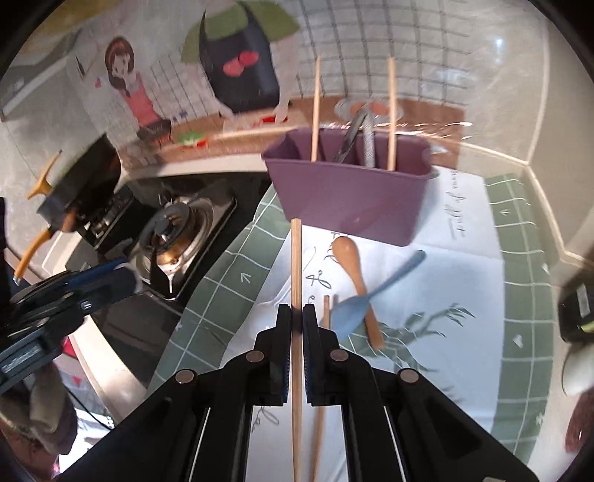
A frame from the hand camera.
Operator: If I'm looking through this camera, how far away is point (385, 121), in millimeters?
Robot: 319
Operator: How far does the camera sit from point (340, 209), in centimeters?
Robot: 25.8
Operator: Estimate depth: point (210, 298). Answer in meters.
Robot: 0.260
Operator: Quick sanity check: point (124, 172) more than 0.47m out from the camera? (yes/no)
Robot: Yes
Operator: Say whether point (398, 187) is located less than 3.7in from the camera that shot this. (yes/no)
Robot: No
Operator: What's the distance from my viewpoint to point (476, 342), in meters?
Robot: 0.169
